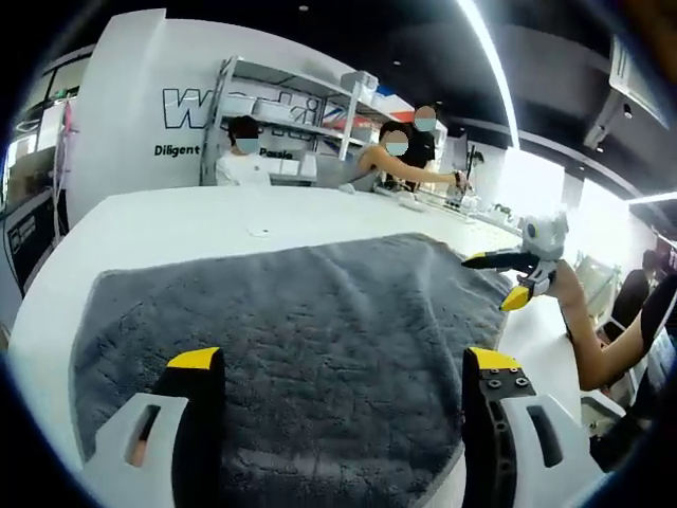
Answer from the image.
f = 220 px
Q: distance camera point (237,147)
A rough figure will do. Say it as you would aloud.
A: one hundred thirty-one centimetres
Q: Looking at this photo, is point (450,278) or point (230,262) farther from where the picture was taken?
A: point (450,278)
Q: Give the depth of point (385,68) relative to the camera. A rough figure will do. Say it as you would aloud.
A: two hundred fifty-six centimetres
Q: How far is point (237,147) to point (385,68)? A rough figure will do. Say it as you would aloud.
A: two hundred eighty-six centimetres
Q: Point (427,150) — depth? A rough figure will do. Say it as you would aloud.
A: one hundred fifty-five centimetres
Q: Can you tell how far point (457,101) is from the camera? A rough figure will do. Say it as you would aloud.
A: three hundred twenty-two centimetres
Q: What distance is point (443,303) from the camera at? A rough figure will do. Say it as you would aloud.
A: twenty-eight centimetres
